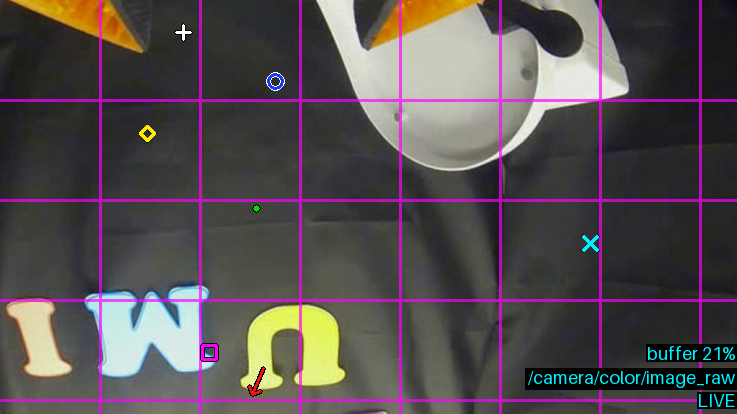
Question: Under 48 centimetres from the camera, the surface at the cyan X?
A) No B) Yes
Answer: A)

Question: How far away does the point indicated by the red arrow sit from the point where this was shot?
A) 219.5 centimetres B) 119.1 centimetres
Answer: B)

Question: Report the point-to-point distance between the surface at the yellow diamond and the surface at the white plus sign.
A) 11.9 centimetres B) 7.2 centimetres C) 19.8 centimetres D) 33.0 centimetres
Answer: D)

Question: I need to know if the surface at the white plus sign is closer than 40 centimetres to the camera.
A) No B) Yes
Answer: A)

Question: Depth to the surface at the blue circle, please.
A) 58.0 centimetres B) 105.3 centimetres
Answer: B)

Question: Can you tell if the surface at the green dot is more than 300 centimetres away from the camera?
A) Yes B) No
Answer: B)

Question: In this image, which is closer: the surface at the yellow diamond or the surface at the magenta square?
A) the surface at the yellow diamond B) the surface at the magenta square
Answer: A)

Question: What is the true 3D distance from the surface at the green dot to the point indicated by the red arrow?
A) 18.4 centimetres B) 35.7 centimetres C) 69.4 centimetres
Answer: C)

